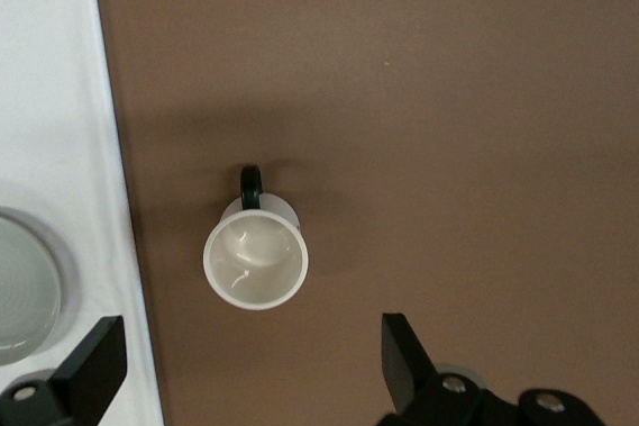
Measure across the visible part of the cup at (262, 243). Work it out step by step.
True size ~ 11.4 cm
Edges: (233, 303), (284, 201)
Size in the image = sqrt((284 - 233)**2 + (303 - 201)**2) = 114 px
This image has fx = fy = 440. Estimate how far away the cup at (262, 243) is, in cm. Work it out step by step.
Depth = focal length * true size / size in the image = 440 * 11.4 / 114 = 44.0 cm
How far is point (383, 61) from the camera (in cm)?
44.1
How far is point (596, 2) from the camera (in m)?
0.428
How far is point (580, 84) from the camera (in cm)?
44.3
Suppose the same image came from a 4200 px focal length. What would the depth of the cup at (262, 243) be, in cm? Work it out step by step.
Depth = focal length * true size / size in the image = 4200 * 11.4 / 114 = 420.0 cm
